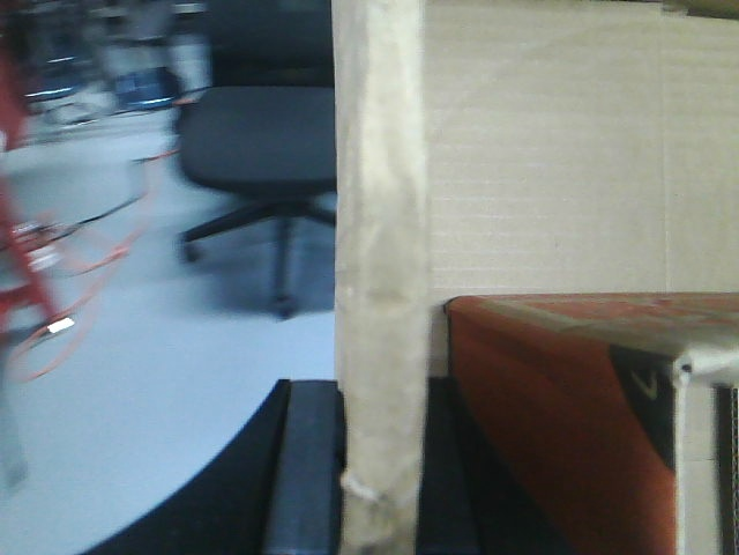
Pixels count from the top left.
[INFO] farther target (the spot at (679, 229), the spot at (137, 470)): The spot at (137, 470).
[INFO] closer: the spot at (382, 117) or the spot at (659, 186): The spot at (382, 117).
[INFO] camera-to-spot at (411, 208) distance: 8 cm.
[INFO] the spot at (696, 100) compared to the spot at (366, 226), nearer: The spot at (366, 226).
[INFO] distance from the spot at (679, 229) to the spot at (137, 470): 128 cm.
